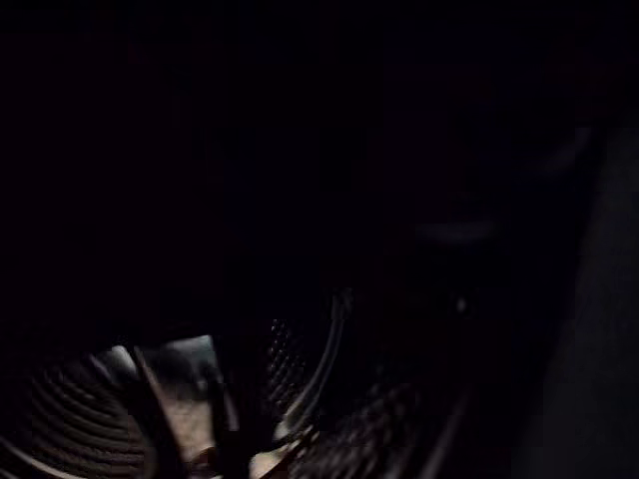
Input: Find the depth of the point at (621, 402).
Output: 4.4 cm
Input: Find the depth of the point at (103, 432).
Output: 7.3 cm
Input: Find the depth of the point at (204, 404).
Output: 8.0 cm
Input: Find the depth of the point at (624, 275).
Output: 6.4 cm
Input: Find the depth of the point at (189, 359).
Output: 8.1 cm
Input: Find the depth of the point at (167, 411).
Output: 7.8 cm
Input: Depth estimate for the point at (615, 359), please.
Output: 6.1 cm
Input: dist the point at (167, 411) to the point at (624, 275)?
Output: 11.2 cm
